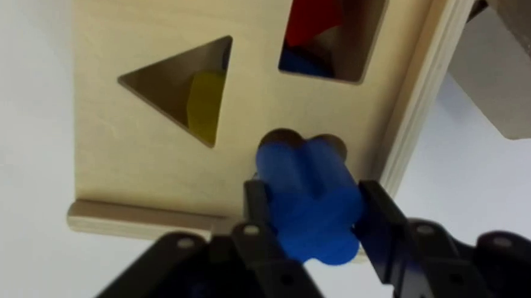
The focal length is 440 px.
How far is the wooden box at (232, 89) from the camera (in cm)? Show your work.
True span ~ 13.8 cm
Opposite edges: (75, 89), (437, 89)
Apparent span = 437 - 75 = 362 px
Depth = focal length * true span / apparent span = 440 * 13.8 / 362 = 16.8 cm
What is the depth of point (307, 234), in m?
0.153
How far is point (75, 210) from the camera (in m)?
0.191
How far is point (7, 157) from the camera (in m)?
0.334
